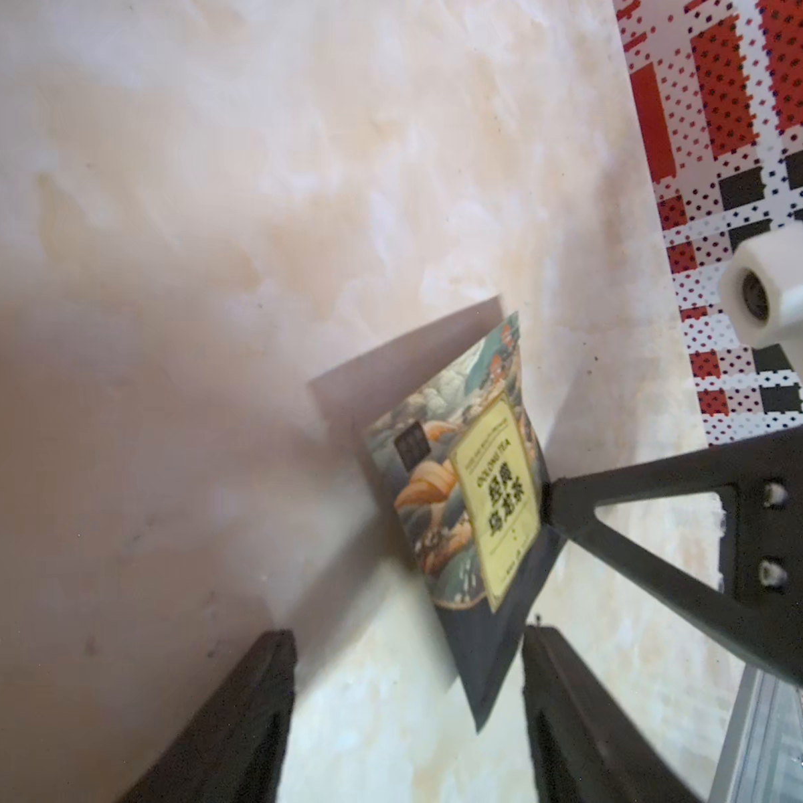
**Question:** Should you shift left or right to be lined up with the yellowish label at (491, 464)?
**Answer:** Right.

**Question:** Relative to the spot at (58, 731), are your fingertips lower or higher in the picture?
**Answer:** Higher.

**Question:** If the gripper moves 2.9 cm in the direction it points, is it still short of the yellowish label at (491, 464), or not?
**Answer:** Yes.

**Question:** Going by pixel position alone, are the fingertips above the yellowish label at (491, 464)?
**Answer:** No.

